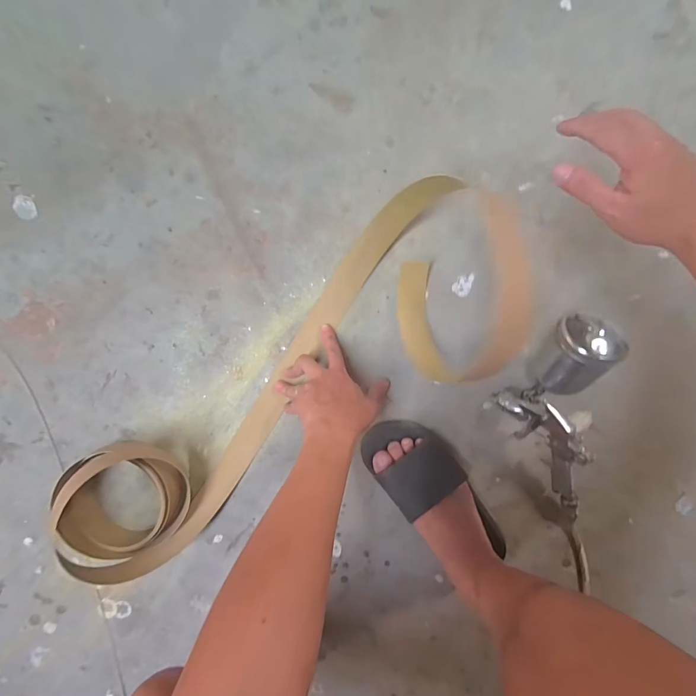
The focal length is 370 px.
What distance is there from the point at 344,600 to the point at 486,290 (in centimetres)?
51.7

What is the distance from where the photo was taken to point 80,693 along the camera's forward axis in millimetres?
596

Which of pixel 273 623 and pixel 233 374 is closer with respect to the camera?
pixel 273 623

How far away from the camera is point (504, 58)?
0.518 metres

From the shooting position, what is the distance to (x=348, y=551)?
22.37 inches

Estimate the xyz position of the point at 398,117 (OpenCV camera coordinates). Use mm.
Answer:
(73, -333, 532)

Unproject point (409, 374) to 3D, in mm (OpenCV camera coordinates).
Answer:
(92, 39, 546)

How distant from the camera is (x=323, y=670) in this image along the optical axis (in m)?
0.580

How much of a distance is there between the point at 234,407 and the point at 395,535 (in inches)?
12.44

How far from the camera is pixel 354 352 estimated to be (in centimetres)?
55.5

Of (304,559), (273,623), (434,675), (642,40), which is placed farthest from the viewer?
(434,675)

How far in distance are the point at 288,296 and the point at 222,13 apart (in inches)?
16.51

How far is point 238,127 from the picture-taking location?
1.781ft

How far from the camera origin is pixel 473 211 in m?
0.523

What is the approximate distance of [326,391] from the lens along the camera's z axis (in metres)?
0.465

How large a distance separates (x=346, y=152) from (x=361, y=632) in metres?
0.723

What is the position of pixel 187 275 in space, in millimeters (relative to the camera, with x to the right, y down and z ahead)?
(-242, -109, 558)

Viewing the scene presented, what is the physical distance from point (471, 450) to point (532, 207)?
35.9cm

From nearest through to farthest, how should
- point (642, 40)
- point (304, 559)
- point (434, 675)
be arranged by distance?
point (304, 559)
point (642, 40)
point (434, 675)

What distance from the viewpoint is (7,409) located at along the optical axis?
0.584 m

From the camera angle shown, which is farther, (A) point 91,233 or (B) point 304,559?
(A) point 91,233

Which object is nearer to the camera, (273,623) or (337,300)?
(273,623)

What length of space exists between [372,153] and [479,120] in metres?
0.157
